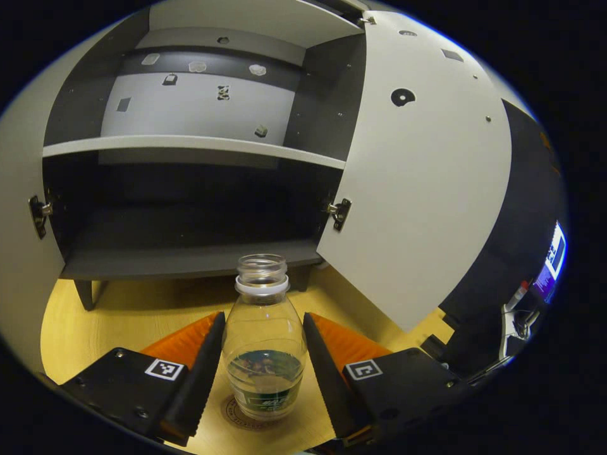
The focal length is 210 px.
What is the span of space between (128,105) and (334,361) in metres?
0.599

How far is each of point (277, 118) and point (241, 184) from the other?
23.0 cm

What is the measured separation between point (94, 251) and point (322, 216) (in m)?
0.415

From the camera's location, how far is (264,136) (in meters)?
0.480

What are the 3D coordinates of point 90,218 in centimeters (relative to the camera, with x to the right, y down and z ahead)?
(-42.4, -2.3, 23.7)

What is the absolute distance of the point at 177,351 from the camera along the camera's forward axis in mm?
74

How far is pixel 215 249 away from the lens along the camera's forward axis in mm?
302

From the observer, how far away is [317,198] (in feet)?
1.310

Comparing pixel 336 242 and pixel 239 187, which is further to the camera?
pixel 239 187

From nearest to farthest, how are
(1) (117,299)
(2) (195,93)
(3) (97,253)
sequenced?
(3) (97,253) → (1) (117,299) → (2) (195,93)

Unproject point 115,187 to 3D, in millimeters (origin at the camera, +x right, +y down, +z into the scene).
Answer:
(-430, -113, 310)

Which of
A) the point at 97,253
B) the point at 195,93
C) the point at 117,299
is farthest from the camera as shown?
the point at 195,93

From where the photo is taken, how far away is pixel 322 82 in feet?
1.186

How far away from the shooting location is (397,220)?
0.847 ft

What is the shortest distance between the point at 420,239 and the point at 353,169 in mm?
164

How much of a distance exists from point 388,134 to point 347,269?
0.814 feet

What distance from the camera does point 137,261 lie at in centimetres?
21.5

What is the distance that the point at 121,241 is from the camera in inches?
9.14

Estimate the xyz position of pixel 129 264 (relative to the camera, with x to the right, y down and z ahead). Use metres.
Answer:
(-0.241, 0.061, 0.203)

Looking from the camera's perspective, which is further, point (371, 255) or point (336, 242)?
point (336, 242)

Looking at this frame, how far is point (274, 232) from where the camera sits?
407 mm

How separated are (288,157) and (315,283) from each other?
0.359 m
